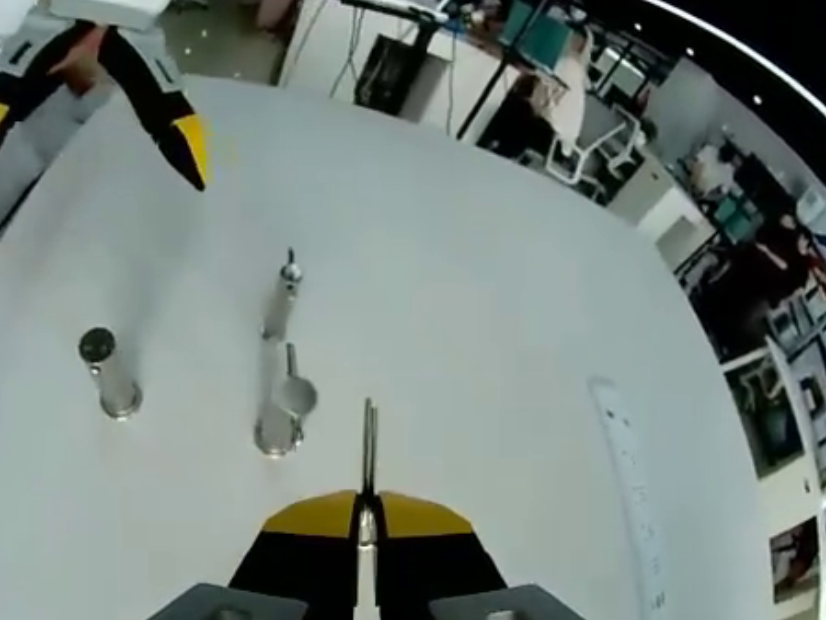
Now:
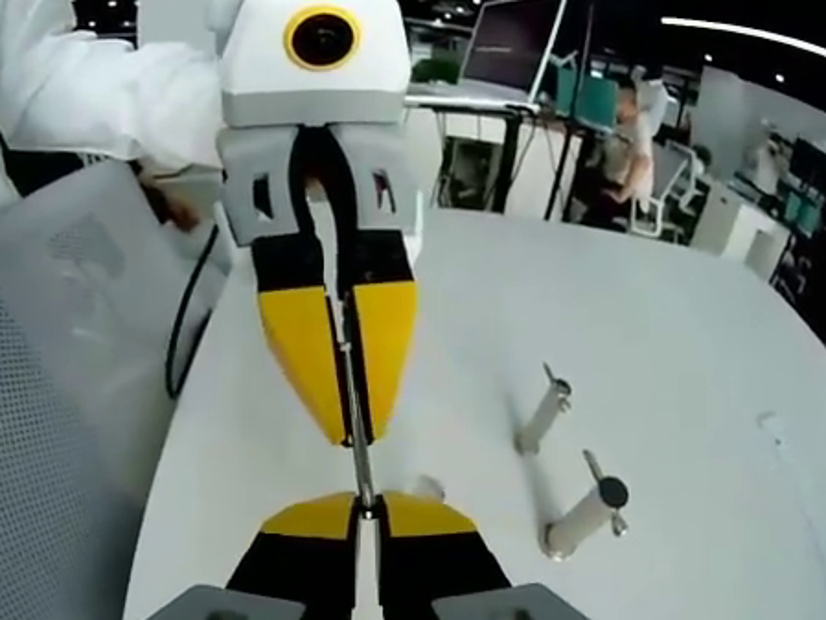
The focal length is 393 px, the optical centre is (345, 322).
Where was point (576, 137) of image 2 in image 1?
[513, 67]
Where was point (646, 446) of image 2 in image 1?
[426, 365]
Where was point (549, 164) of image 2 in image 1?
[476, 85]
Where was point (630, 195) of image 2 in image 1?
[555, 138]
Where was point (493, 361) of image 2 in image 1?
[278, 242]
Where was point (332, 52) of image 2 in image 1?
moved
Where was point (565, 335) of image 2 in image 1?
[375, 233]
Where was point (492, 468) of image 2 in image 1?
[229, 344]
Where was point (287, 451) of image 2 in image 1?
[54, 302]
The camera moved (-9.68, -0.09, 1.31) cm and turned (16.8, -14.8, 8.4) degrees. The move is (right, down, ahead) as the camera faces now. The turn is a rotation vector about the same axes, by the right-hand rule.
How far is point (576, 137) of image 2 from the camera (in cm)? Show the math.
In image 1: (513, 67)
Lens distortion: too large to triangulate
Estimated depth: about 168.9 cm
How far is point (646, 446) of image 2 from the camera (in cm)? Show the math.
In image 1: (426, 365)
Lens distortion: too large to triangulate
Estimated depth: about 23.2 cm
